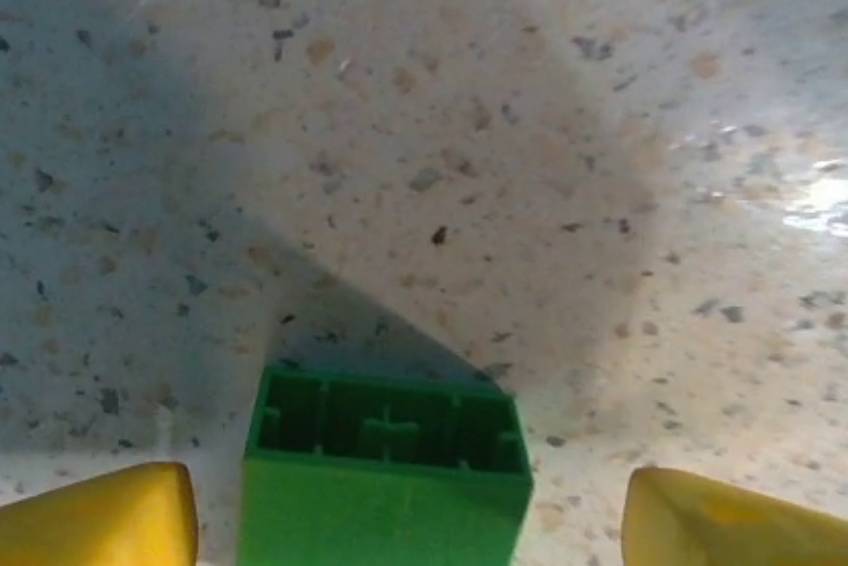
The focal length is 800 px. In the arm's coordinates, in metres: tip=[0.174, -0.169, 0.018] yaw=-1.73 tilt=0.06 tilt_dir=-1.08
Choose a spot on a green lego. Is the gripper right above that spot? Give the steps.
Green lego: at (385, 489)
Spot straight below the gripper: (407, 509)
Gap right in the image ≈ -0.002 m
Gap up in the image ≈ 0.008 m
Image right, in the arm's axes = (cos(yaw), sin(yaw)) = (cos(-1.73), sin(-1.73)) = (-0.159, -0.987)
Image up, in the arm's axes = (-sin(yaw), cos(yaw)) = (0.987, -0.159)
Move = gap right × image right + gap up × image up = -0.002 × (-0.159, -0.987) + 0.008 × (0.987, -0.159) = (0.008, 0.001) m
New position = tip + move = (0.174, -0.169) + (0.008, 0.001) = (0.182, -0.168) m
Distance to move = √(0.008² + 0.001²) = 0.008 m
Lined up (within 0.02 m)? 0.008 < 0.02, so yes
